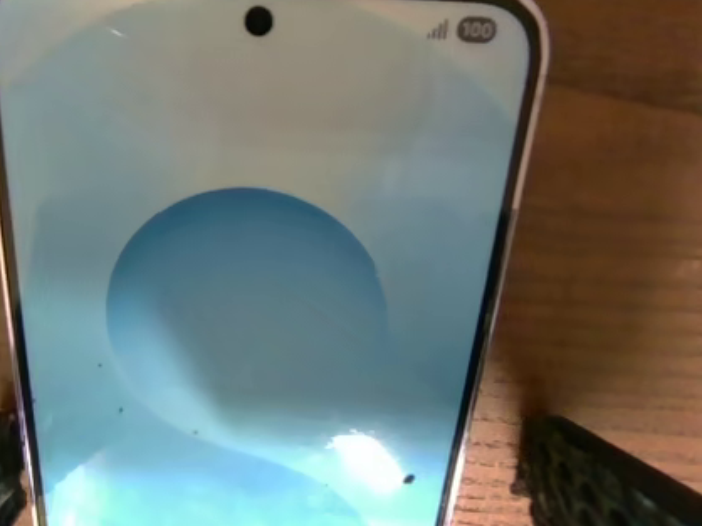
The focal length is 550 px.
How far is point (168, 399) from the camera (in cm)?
8.5
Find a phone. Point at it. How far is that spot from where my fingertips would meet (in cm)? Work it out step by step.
Where the fingertips would meet: at (266, 447), depth: about 9.5 cm
Phone: at (257, 121), depth: about 7.2 cm
Ahead = object depth - fingertip depth = 7.2 - 9.5 = -2.3 cm
Right of the fingertips: about -0.1 cm
Down from the fingertips: about -5.1 cm
Total distance = sqrt(ahead^2 + right^2 + down^2) = sqrt((-2.3)^2 + (-0.1)^2 + (-5.1)^2) = 5.6 cm
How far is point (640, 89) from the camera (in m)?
0.076
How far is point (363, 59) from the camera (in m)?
0.069
